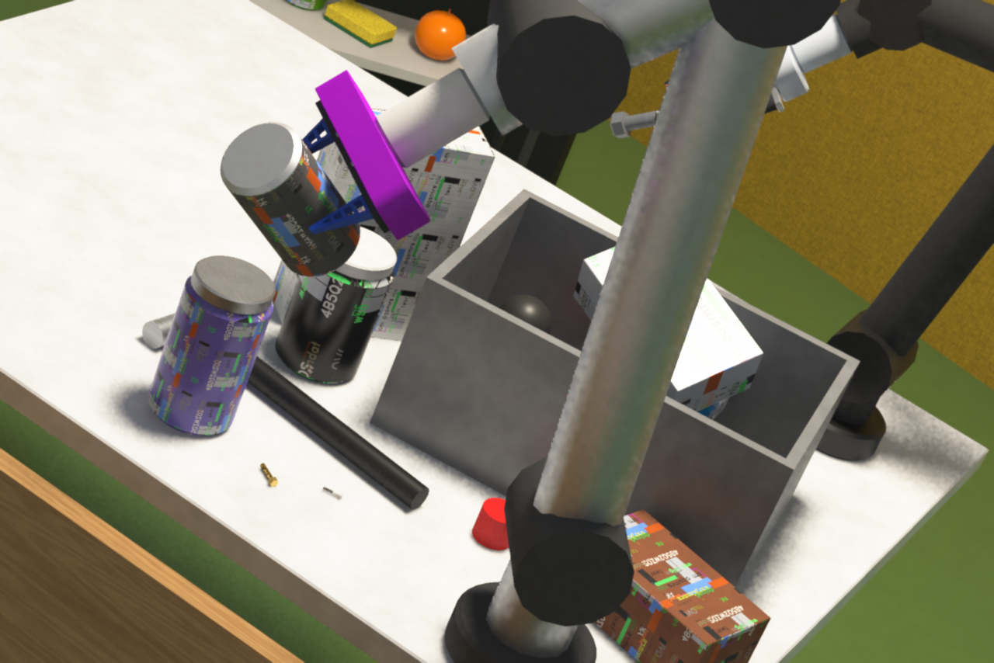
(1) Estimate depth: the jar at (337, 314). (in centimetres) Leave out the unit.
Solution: 234
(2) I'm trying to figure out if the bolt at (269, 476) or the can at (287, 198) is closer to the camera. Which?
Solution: can
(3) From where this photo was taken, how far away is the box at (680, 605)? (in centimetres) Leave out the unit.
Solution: 216
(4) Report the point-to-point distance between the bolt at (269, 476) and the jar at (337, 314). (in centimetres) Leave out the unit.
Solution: 20
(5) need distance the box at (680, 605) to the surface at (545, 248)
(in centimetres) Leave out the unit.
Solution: 48
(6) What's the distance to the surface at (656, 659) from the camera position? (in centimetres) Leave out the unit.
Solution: 217
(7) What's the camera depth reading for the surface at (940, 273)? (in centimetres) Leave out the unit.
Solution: 251
